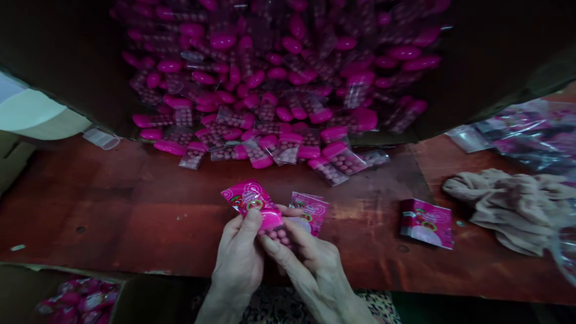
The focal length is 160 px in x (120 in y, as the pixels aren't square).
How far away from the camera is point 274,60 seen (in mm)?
282

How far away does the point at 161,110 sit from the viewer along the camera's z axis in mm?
280

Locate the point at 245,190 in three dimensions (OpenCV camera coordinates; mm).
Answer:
(-51, 46, 186)

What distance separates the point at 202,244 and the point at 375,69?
1.593 ft

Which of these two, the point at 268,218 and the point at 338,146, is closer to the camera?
the point at 268,218

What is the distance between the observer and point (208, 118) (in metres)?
0.276

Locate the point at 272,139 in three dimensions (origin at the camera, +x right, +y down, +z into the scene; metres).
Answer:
(-0.028, -0.051, 0.277)

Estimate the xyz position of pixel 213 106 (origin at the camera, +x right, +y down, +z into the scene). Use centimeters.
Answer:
(-13.9, -14.0, 27.9)

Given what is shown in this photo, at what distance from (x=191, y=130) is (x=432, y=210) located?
42.3 cm

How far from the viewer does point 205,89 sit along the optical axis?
0.276 meters

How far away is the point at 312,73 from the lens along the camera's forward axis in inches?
11.49

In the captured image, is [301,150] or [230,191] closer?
[230,191]

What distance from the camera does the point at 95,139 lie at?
240mm

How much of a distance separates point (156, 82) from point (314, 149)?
31.7 centimetres

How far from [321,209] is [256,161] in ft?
0.473

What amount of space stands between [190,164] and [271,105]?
8.20 inches

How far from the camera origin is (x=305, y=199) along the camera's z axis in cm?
27.1

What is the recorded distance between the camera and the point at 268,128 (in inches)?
11.35

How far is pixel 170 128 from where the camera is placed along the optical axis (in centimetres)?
27.7

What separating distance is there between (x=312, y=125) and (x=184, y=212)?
1.013ft

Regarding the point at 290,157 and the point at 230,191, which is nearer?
the point at 230,191
